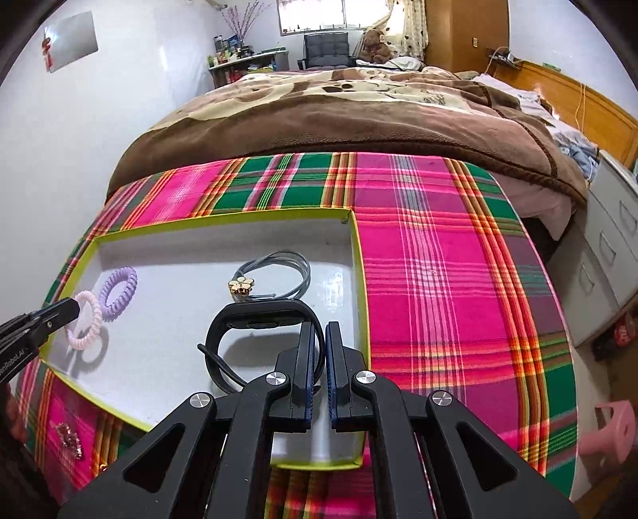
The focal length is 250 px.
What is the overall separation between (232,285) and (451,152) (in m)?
0.57

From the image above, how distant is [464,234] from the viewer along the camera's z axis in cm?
18.2

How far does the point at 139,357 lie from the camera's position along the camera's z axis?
0.14 meters

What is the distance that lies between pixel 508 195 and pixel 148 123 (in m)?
2.10

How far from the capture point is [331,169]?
0.26 meters

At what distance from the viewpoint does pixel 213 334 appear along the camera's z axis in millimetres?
124

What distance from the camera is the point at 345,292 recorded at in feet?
0.52

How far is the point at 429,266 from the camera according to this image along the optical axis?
167 millimetres

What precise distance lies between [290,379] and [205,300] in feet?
0.38

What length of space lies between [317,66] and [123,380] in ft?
8.72

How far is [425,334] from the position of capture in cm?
13.6

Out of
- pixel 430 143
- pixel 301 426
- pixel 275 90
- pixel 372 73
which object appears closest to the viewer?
pixel 301 426

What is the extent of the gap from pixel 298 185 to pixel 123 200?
11.93 inches

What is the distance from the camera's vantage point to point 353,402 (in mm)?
67

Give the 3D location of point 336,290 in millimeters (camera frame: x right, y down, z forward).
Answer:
(13, 15, 161)

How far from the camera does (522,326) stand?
12.5 cm

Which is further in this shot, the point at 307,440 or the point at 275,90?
the point at 275,90

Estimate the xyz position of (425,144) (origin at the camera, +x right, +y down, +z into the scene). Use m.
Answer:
(0.255, -0.290, 0.486)

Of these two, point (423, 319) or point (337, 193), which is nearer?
point (423, 319)

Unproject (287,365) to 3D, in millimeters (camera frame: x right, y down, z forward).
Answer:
(-11, 36, 84)

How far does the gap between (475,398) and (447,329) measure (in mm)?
49

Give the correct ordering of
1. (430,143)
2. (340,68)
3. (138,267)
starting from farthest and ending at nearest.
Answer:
1. (340,68)
2. (430,143)
3. (138,267)
